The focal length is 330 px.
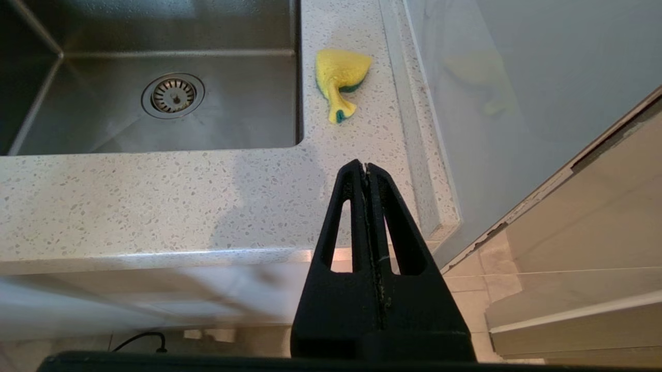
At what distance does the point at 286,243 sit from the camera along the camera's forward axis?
0.285m

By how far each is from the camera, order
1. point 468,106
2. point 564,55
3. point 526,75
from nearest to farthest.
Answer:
1. point 564,55
2. point 526,75
3. point 468,106

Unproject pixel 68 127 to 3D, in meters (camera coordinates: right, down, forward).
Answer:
(-0.471, -0.107, 0.591)

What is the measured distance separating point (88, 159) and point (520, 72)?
1.169 feet

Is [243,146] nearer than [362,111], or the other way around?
[362,111]

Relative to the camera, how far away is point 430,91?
31.2 cm

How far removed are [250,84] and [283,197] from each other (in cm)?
42.7

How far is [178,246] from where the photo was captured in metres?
0.281

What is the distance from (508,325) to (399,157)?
1010mm

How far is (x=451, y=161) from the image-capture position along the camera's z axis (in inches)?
10.88

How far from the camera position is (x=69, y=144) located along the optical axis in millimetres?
575

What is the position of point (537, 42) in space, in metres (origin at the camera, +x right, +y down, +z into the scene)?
(0.103, -0.073, 0.165)

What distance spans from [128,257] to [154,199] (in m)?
0.053

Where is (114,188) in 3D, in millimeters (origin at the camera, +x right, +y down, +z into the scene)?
(-196, 0, 299)

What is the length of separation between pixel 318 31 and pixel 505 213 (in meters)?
0.322

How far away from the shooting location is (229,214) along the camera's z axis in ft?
0.963

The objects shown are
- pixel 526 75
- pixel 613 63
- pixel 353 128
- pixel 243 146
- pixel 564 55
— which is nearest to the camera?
pixel 613 63

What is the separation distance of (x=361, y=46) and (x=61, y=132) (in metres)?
0.549

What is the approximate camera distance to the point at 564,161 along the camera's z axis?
5.88 inches

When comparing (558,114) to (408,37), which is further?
(408,37)

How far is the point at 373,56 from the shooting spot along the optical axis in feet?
1.299

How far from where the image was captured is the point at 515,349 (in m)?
1.020

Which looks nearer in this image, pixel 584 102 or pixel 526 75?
pixel 584 102
